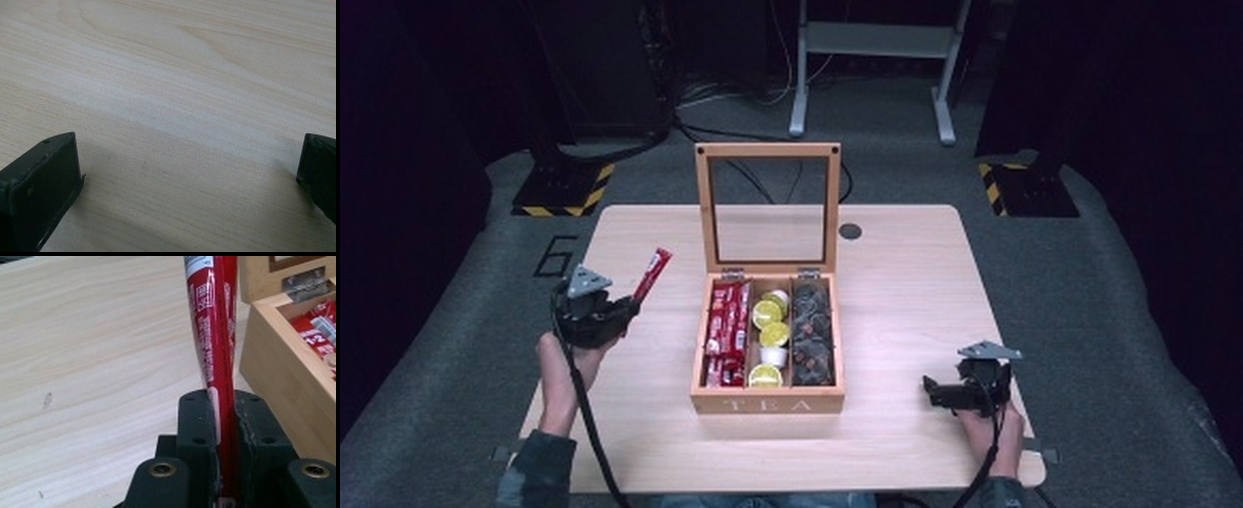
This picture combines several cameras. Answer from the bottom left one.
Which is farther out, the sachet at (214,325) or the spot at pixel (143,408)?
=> The spot at pixel (143,408)
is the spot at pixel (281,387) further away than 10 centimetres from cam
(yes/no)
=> Yes
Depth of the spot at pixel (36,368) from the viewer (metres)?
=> 0.305 metres
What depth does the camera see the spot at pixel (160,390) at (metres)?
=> 0.282 metres
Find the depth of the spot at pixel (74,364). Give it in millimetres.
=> 306 millimetres
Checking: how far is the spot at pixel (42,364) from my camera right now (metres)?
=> 0.308 metres
